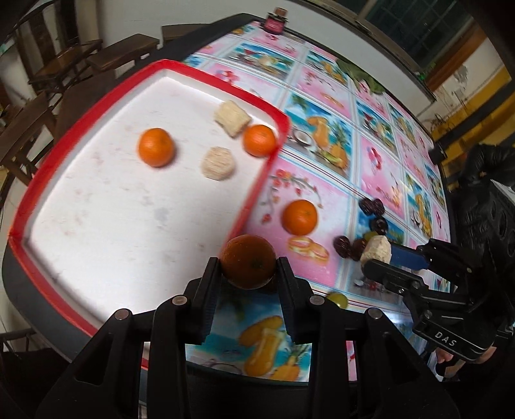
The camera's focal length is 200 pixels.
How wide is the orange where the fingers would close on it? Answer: 3.3 cm.
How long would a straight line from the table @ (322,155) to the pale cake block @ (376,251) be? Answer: 16.9 cm.
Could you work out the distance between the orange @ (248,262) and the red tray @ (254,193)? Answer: 8.5 cm.
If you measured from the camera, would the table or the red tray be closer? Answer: The red tray.
